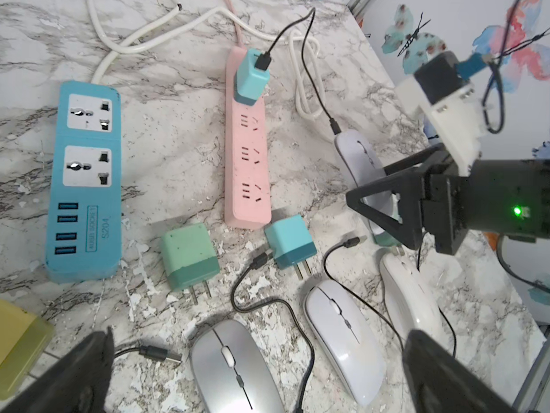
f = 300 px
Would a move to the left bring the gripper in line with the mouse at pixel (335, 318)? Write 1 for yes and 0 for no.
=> 0
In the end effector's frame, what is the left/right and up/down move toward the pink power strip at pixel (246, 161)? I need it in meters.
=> It's 0.006 meters left and 0.047 meters down in the gripper's frame.
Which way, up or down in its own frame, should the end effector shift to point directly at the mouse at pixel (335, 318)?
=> In gripper coordinates, pointing straight at the mouse at pixel (335, 318) requires the gripper to move down.
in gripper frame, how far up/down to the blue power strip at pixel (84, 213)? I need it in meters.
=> Move the gripper 0.039 meters down.
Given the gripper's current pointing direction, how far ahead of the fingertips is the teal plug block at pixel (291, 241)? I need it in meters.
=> 0.180 meters in the pointing direction.
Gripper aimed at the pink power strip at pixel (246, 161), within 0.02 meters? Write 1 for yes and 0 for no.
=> 0
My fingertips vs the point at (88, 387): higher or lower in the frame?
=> The fingertips are higher in the frame.
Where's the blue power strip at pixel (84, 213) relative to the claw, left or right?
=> That's left.
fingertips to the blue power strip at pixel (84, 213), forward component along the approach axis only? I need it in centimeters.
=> 12.6 centimeters in the pointing direction.
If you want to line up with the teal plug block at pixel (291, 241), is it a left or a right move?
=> The answer is right.
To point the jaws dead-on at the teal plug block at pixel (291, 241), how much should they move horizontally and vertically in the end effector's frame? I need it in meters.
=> The sideways and vertical offset from the gripper's axis to the teal plug block at pixel (291, 241) is 0.040 meters right and 0.107 meters down.
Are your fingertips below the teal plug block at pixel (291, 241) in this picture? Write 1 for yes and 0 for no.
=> 1.
